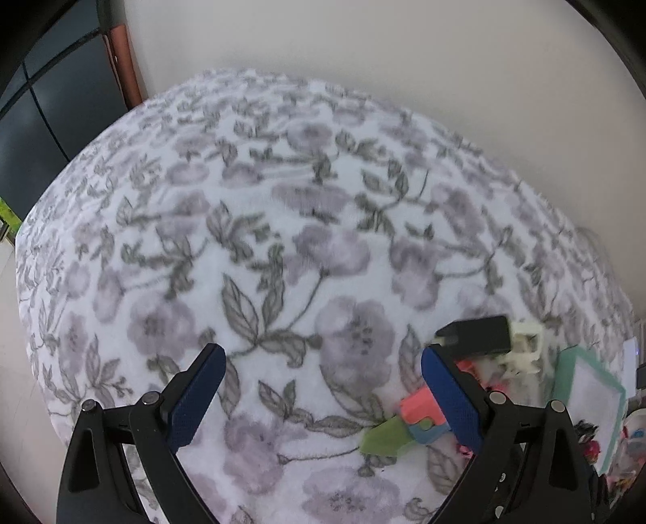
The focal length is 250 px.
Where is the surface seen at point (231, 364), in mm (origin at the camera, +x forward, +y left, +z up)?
(168, 67, -65)

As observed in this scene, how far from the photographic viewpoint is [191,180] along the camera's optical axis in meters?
0.247

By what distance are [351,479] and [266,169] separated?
0.307 metres

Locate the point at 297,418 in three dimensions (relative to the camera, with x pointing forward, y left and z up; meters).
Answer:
(0.155, 0.017, -0.101)

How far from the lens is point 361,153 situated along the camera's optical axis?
0.905 feet

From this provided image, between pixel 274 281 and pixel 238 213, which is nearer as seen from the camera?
pixel 274 281

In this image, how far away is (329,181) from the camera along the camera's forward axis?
0.251 meters

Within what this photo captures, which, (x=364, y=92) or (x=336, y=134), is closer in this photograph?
(x=336, y=134)

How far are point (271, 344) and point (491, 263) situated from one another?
0.745ft

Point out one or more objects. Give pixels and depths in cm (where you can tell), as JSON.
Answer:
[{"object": "dark cabinet", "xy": [51, 119]}, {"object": "knife", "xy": [407, 423], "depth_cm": 13.9}]

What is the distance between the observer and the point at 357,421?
0.512 feet

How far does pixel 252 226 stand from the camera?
219 millimetres

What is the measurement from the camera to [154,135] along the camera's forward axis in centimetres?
30.2

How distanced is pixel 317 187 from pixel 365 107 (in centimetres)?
22.4

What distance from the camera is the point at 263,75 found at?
406 mm

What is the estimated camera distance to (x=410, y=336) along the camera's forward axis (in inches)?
7.25

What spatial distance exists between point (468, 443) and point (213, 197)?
27.8cm

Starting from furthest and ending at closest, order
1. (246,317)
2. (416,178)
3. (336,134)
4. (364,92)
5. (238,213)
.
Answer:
(364,92), (336,134), (416,178), (238,213), (246,317)
